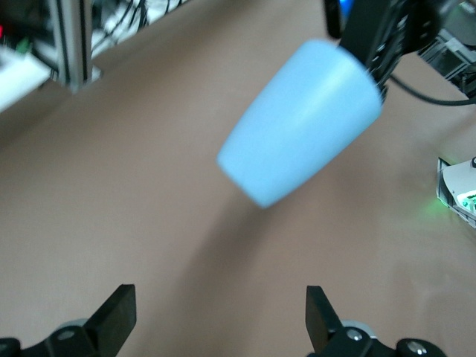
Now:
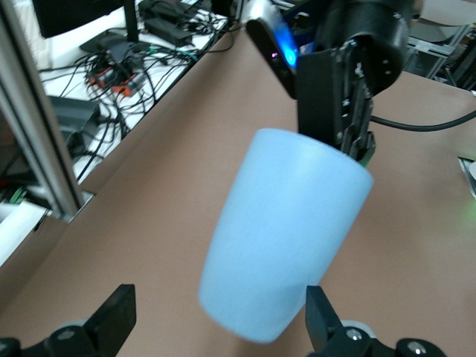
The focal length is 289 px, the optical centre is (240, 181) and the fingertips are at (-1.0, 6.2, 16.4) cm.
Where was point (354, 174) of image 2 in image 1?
[372, 96]
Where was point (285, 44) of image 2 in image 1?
out of view
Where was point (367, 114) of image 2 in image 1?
[391, 66]
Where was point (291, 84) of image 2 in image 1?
[335, 17]
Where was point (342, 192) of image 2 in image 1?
[358, 108]
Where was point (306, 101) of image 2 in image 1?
[354, 27]
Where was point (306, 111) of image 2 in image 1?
[350, 37]
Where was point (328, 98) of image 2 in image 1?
[371, 33]
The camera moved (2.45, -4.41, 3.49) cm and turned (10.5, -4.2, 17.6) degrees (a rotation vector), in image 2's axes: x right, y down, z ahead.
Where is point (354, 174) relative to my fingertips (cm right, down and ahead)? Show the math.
In image 1: (372, 96)
Lens distortion: small
With the camera's turn undone = (372, 96) rotated by (-10.5, 4.2, -17.6) degrees = (367, 111)
Disparity in y = 111 - 174 = -63 px
Pixels from centre = 111 - 181 = -70 px
Depth = (focal length * move down - pixels from centre * move ahead) / disparity = (289 * (-4.41) - (-70) * 3.49) / (-63) = (-1274.49 - (-244.3)) / (-63) = -1030.19 / (-63) = 16.4 cm
Right of the camera = (x - centre x) * depth / focal length = (354 - 240) * 16.4 / 289 = 6.5 cm
Down from the camera = (y - centre y) * depth / focal length = (174 - 181) * 16.4 / 289 = -0.4 cm
From the fingertips = (right, down, depth) - fingertips = (6.5, -0.4, 16.4) - (-1.0, 6.2, 16.4) = (7.5, -6.6, 0.0) cm
Between the fingers? no
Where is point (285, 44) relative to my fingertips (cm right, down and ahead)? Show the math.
In image 1: out of view, so can't triangulate
Depth by eye: about 27.6 cm
Right of the camera: about 4.4 cm
Down from the camera: about -13.2 cm
From the fingertips = (right, down, depth) - fingertips = (4.4, -13.2, 27.6) - (-1.0, 6.2, 16.4) = (5.4, -19.4, 11.2) cm
Between the fingers? no
